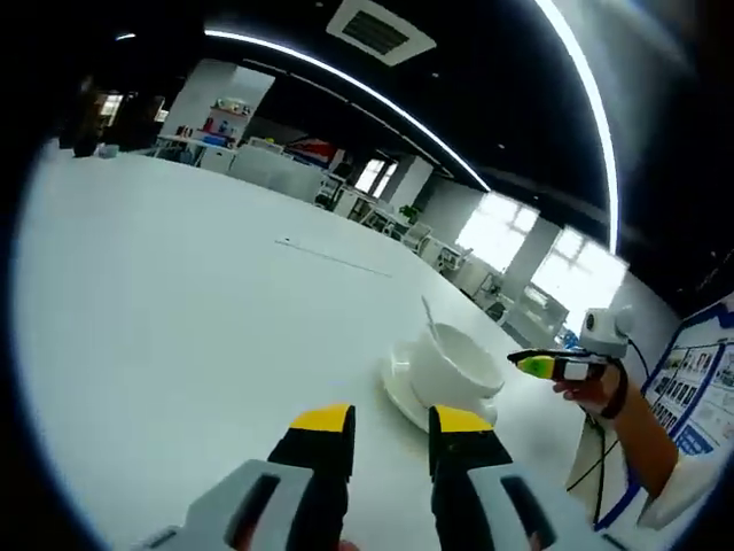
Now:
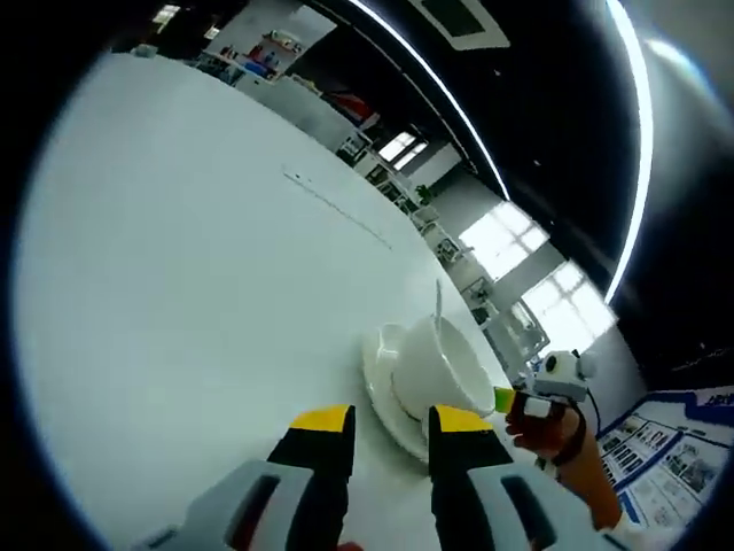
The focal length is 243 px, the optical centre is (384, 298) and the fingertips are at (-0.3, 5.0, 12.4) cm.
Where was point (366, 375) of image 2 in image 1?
[388, 389]
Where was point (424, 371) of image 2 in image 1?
[437, 374]
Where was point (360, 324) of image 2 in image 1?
[375, 350]
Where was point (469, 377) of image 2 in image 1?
[480, 370]
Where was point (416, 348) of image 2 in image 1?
[423, 355]
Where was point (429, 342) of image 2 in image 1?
[430, 348]
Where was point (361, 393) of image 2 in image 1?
[388, 405]
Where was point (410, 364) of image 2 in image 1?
[422, 371]
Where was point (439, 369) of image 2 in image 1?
[448, 369]
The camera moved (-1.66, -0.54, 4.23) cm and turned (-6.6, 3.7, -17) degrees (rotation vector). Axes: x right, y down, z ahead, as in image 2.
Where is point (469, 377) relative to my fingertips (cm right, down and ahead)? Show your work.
Same point in image 1: (480, 370)
Lens distortion: small
Corrected for the turn = (480, 370) rotated by (6.6, -3.7, 17) degrees = (440, 361)
Parallax in x = 440 − 469 = -29 px
Pixels from centre = 440 − 384 = 56 px
Depth = (focal length × move right − pixels from centre × move ahead) ÷ parallax = (243 × (-1.66) − 56 × 4.23) ÷ (-29) = (-403.38 − 236.88) ÷ (-29) = -640.26 ÷ (-29) = 22.1 cm
Right of the camera ≈ 8.4 cm
Down from the camera ≈ 7.8 cm
From the fingertips = (right, down, depth) − fingertips = (8.4, 7.8, 22.1) − (-0.3, 5.0, 12.4) = (8.7, 2.8, 9.7) cm
Between the fingers? no
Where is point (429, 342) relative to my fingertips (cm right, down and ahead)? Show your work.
Same point in image 1: (430, 348)
Lens distortion: small
Corrected for the turn = (430, 348) rotated by (6.6, -3.7, 17) degrees = (401, 328)
Parallax in x = 401 − 429 = -28 px
Pixels from centre = 401 − 384 = 17 px
Depth = (focal length × move right − pixels from centre × move ahead) ÷ parallax = (243 × (-1.66) − 17 × 4.23) ÷ (-28) = (-403.38 − 71.91) ÷ (-28) = -475.29 ÷ (-28) = 17.0 cm
Right of the camera = (x − centre x) × depth ÷ focal length = (429 − 384) × 17.0 ÷ 243 = 3.1 cm
Down from the camera = (y − centre y) × depth ÷ focal length = (342 − 298) × 17.0 ÷ 243 = 3.1 cm
From the fingertips = (right, down, depth) − fingertips = (3.1, 3.1, 17.0) − (-0.3, 5.0, 12.4) = (3.4, -1.9, 4.6) cm
Between the fingers? no
